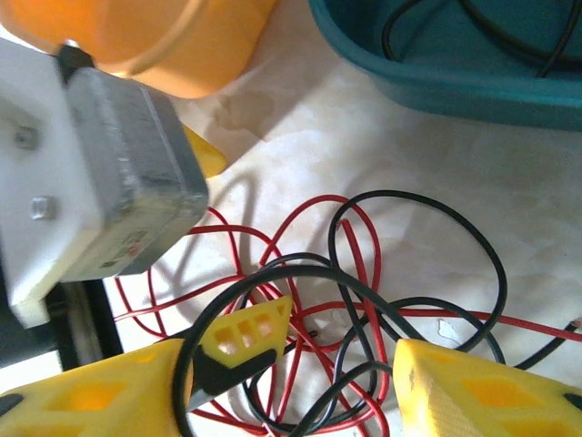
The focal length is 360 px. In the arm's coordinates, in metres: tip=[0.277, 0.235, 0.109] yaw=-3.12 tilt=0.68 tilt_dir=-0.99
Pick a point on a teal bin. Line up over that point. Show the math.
Teal bin: at (456, 72)
Spot straight below the gripper: (359, 315)
Offset right in the image ≈ 0.044 m
Offset up in the image ≈ 0.082 m
Image right, in the arm's axes = (cos(yaw), sin(yaw)) = (cos(-3.12), sin(-3.12)) = (-1.000, -0.022)
Image up, in the arm's axes = (-sin(yaw), cos(yaw)) = (0.022, -1.000)
Move = offset right · image right + offset up · image up = 0.044 · (-1.000, -0.022) + 0.082 · (0.022, -1.000) = (-0.042, -0.083) m
Target = tip + move = (0.277, 0.235) + (-0.042, -0.083) = (0.235, 0.152) m
Length of the move = √((-0.042)² + (-0.083)²) = 0.093 m
Lined up before moving (within 0.02 m)? 0.093 ≥ 0.02, so no
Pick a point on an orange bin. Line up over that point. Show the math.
Orange bin: at (185, 47)
Spot straight below the gripper: (359, 315)
Offset right in the image ≈ -0.064 m
Offset up in the image ≈ 0.120 m
Image right, in the arm's axes = (cos(yaw), sin(yaw)) = (cos(-3.12), sin(-3.12)) = (-1.000, -0.022)
Image up, in the arm's axes = (-sin(yaw), cos(yaw)) = (0.022, -1.000)
Move = offset right · image right + offset up · image up = -0.064 · (-1.000, -0.022) + 0.120 · (0.022, -1.000) = (0.067, -0.119) m
Target = tip + move = (0.277, 0.235) + (0.067, -0.119) = (0.344, 0.116) m
Length of the move = √(0.067² + (-0.119)²) = 0.137 m
Lined up before moving (within 0.02 m)? 0.137 ≥ 0.02, so no
